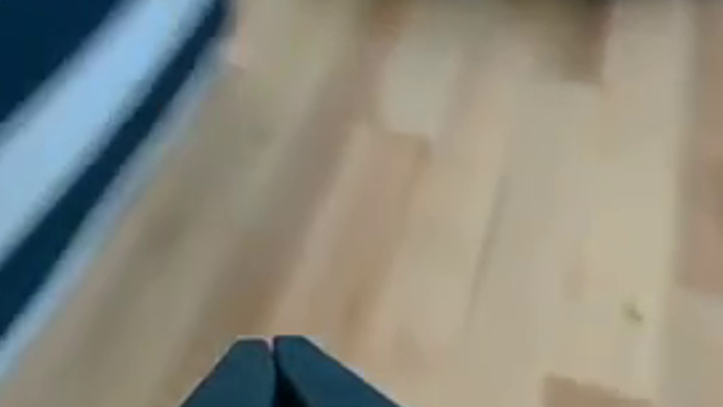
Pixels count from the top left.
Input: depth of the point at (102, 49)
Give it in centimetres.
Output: Roughly 37.4 centimetres from the viewpoint.
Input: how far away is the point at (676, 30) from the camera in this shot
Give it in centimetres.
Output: Roughly 63.8 centimetres from the viewpoint.
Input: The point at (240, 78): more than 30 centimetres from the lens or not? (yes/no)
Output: yes
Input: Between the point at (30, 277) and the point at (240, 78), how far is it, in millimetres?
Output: About 232 millimetres apart.
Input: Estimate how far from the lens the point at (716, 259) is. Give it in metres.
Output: Estimated at 0.493 metres.
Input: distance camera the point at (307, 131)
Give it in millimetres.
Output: 544 millimetres from the camera.
